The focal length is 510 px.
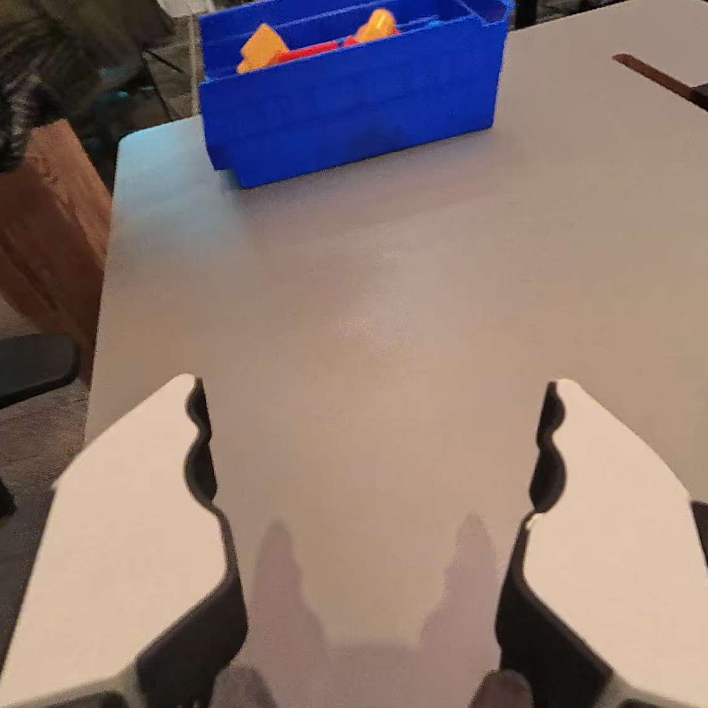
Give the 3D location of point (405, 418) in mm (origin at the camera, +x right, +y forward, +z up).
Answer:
(33, 306, -42)

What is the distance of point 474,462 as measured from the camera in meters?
0.28

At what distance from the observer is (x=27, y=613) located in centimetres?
6.5

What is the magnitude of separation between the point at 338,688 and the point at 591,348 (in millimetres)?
245

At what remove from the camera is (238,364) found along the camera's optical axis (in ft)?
1.20

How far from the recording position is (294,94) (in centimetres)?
48.0

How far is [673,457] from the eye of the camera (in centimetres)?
25.6

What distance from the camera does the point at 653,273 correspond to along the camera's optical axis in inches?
14.04

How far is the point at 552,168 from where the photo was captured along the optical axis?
47.4 cm

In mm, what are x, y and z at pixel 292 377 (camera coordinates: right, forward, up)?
(-40, 347, -19)

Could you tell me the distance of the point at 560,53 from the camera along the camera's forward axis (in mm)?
651

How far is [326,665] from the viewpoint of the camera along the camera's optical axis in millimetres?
216

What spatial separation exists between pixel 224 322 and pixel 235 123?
0.661ft

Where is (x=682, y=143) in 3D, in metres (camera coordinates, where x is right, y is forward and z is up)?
(0.296, 0.466, 0.183)
